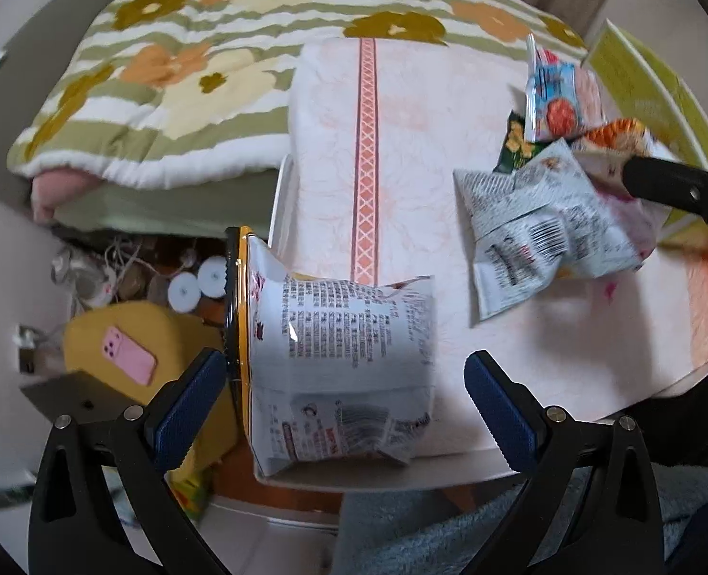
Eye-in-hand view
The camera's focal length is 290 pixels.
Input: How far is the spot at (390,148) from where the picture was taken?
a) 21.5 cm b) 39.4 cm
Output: a
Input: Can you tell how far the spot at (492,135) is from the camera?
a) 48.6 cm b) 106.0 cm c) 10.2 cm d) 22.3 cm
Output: d
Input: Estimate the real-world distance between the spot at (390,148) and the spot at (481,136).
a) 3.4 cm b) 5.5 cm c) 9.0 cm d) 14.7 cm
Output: c
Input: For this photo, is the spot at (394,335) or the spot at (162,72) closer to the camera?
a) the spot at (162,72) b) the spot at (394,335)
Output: b
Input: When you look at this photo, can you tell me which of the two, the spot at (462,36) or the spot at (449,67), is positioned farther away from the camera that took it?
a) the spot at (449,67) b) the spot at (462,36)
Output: b
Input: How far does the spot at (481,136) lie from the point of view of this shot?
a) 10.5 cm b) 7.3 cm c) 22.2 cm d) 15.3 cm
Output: c
